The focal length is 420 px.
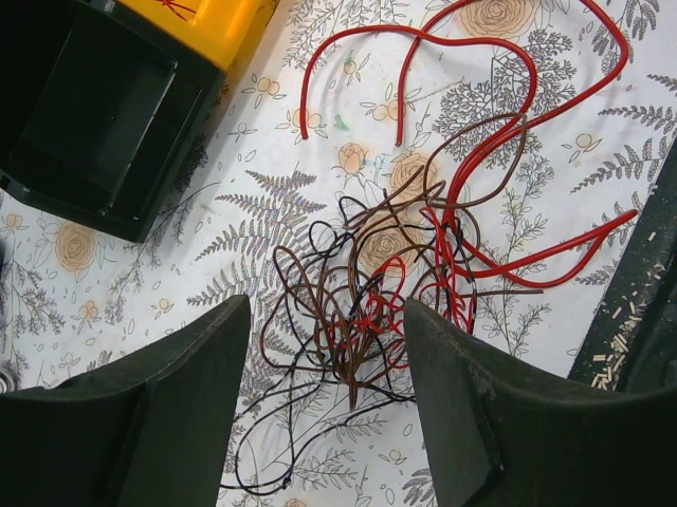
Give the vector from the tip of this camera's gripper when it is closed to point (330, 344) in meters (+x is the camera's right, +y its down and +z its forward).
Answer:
(0.002, 0.031, 0.081)

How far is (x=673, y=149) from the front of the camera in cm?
20.9

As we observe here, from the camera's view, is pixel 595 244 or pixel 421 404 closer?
pixel 421 404

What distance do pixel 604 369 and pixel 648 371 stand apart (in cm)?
2.0

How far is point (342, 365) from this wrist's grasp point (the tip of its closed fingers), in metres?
0.09

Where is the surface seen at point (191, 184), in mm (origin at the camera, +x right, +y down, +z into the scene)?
(-95, -50, 284)

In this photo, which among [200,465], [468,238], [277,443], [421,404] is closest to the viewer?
[200,465]

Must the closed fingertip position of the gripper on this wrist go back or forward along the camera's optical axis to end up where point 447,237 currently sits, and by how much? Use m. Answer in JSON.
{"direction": "forward", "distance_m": 0.081}

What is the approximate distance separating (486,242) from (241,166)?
6.30 inches

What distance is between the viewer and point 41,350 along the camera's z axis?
31.5 cm

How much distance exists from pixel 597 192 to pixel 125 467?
0.773 ft

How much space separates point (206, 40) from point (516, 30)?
0.18 metres

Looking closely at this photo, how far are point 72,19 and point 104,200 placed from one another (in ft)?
0.52

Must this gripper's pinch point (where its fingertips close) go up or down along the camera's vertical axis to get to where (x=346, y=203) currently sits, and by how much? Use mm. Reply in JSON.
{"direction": "up", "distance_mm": 51}

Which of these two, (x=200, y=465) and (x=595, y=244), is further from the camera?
(x=595, y=244)

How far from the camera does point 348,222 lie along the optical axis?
24.0 cm

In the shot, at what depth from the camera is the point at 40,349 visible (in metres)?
0.32

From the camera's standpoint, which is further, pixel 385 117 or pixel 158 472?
pixel 385 117

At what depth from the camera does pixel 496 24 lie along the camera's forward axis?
0.762 feet

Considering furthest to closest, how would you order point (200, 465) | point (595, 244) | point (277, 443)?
point (277, 443)
point (595, 244)
point (200, 465)

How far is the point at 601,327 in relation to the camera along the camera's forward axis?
0.22 meters

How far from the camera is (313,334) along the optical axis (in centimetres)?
25.2

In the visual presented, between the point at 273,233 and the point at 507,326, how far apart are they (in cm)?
14.7

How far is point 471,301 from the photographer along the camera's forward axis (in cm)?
22.6

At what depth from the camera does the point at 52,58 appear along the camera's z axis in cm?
32.1

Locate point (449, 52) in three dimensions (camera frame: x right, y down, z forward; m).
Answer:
(0.069, -0.119, 0.239)

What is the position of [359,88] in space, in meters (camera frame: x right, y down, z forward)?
(0.018, -0.104, 0.254)
